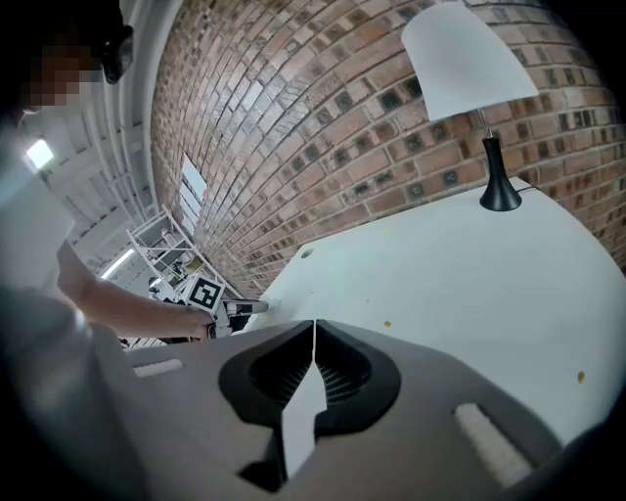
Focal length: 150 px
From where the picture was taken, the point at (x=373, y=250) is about 0.344 metres away.
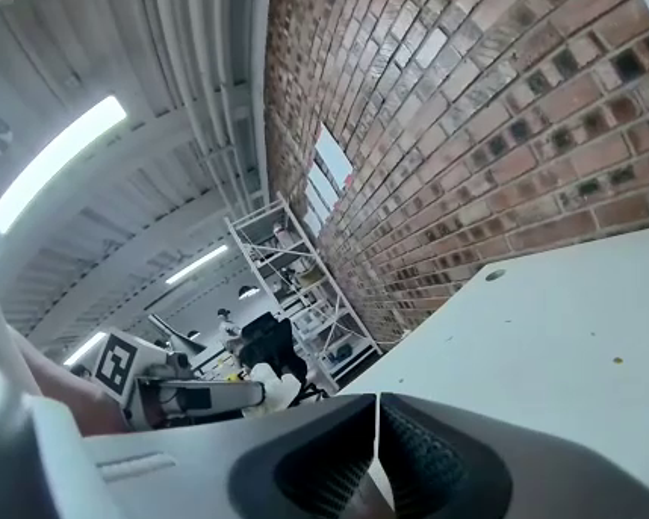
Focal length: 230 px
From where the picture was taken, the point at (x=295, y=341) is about 2.198 metres away.
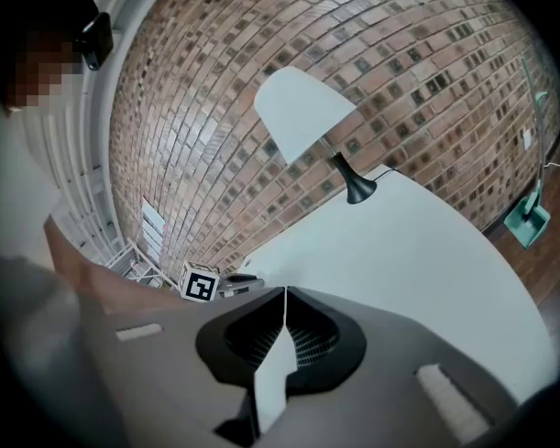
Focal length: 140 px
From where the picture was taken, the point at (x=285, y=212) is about 0.586 metres away.
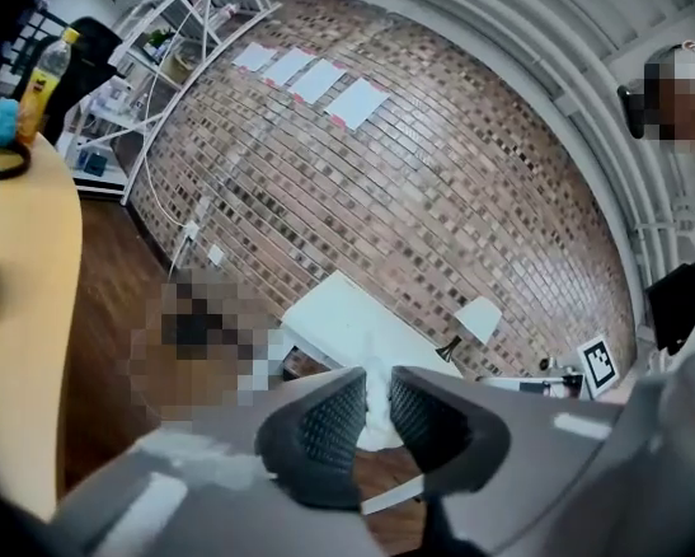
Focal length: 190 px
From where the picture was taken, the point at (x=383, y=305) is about 0.963 metres away.
